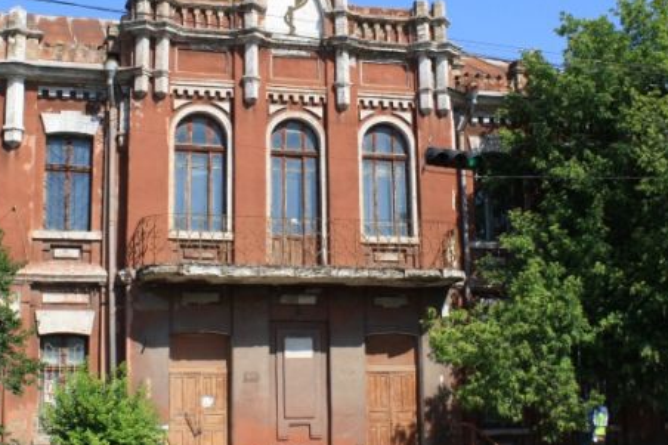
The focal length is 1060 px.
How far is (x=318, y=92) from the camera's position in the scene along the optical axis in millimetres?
22334

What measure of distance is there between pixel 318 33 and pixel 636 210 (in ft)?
24.6

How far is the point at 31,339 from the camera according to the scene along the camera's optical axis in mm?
20297

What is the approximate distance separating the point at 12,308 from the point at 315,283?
5762mm

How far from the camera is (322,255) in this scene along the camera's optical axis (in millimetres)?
21553

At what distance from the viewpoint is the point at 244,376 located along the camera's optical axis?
20.9 m

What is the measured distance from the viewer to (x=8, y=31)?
21.0 metres

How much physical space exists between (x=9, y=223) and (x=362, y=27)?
8448mm

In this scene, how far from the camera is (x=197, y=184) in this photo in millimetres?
21587

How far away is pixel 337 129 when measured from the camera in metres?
22.3

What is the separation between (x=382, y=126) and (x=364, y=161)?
897 mm

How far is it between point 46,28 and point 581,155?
482 inches

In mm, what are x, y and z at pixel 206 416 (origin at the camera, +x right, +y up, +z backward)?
(-2486, -3757, -20832)

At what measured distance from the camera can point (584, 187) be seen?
20.6 m

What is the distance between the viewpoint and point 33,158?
68.9 ft

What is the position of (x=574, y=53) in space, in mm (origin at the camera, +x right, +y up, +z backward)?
(4835, 3393, -21417)

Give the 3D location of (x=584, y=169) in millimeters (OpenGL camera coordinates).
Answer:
(4818, 1027, -20571)

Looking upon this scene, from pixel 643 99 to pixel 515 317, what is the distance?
4.89 metres
